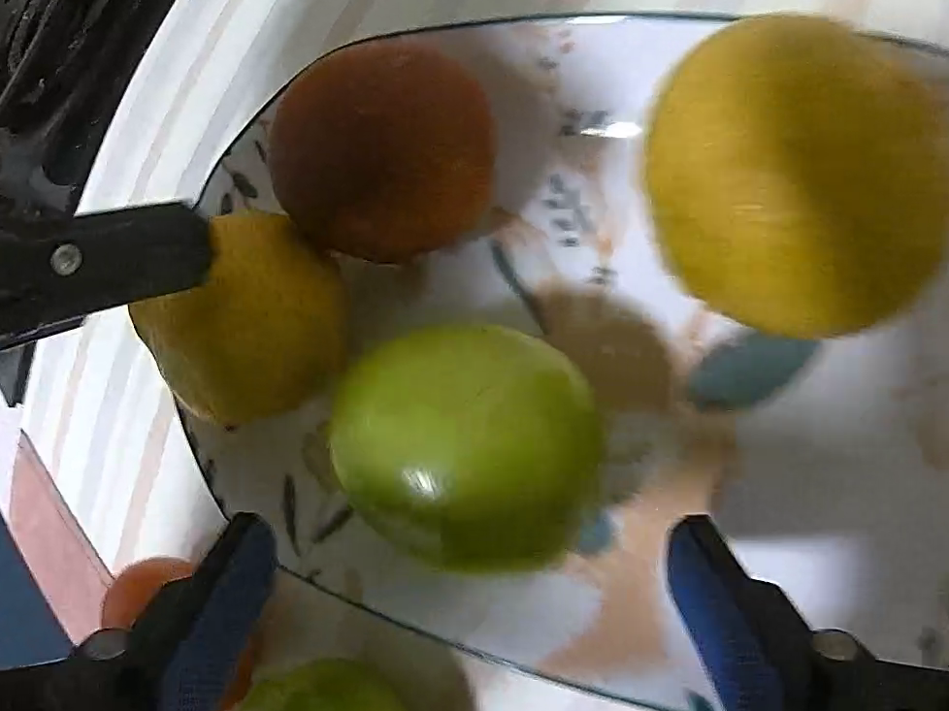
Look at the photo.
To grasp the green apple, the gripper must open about 5.8 cm.
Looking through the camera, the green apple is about 10.9 cm away.
